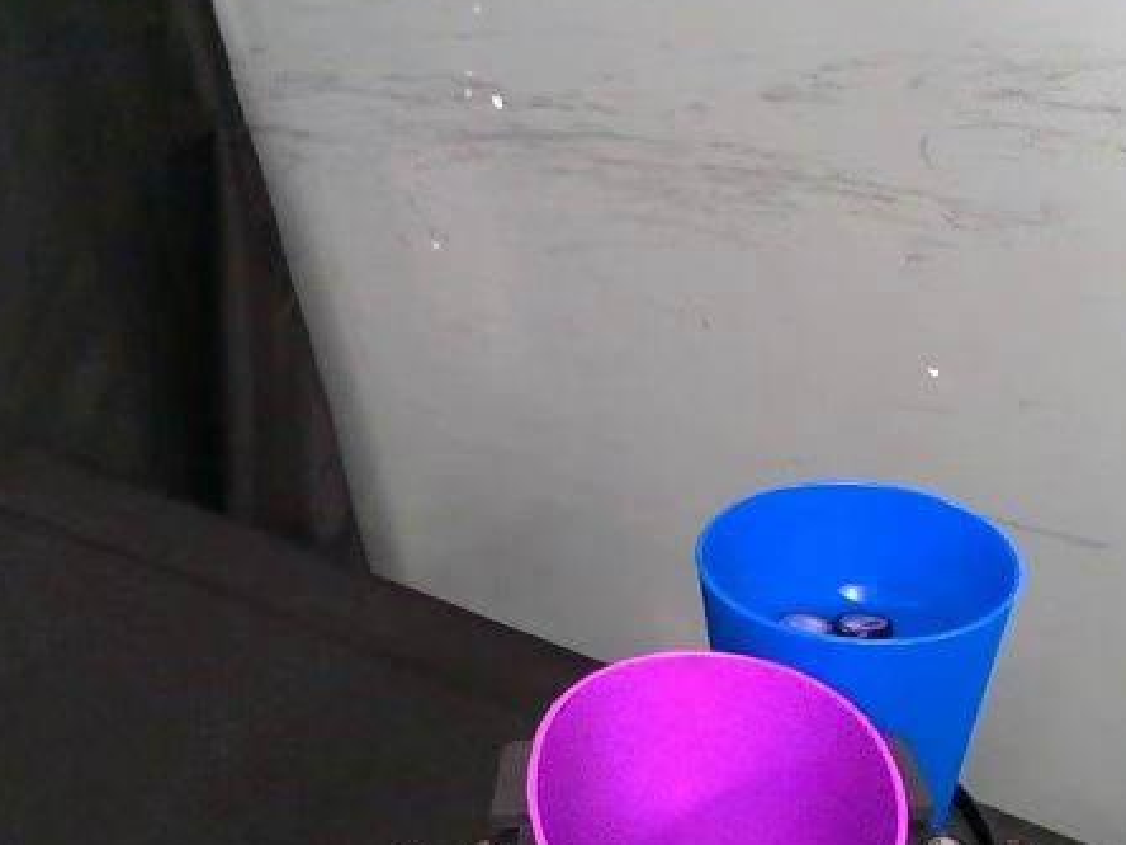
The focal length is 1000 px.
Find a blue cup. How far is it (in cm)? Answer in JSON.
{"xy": [817, 549], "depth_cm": 22.9}
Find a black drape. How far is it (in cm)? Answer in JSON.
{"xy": [57, 275], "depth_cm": 73.1}
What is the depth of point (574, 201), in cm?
68.9
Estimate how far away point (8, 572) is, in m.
0.541
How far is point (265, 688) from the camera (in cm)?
44.4
